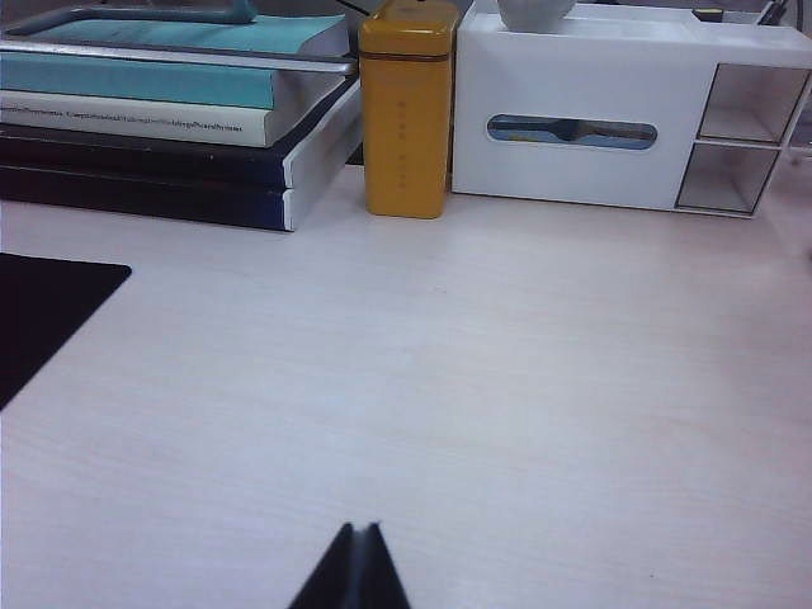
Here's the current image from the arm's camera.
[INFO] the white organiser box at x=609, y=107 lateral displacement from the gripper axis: right: 139 millimetres
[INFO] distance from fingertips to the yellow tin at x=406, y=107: 340 millimetres
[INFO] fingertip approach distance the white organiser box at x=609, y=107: 360 millimetres
